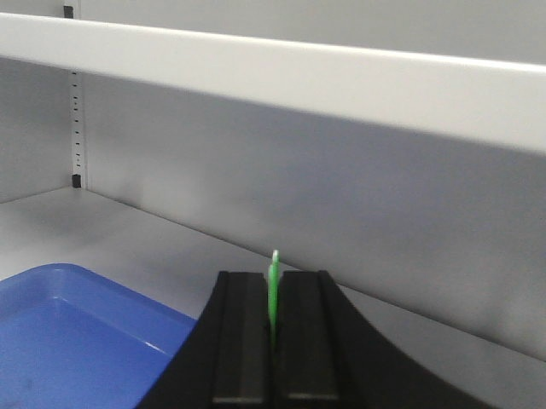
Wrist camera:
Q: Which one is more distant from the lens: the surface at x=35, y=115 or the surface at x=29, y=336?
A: the surface at x=35, y=115
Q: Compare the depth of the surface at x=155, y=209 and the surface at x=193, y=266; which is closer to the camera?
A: the surface at x=193, y=266
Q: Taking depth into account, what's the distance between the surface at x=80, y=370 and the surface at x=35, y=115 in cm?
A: 47.0cm
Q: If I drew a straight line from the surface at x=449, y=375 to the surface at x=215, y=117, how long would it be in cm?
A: 41.9cm
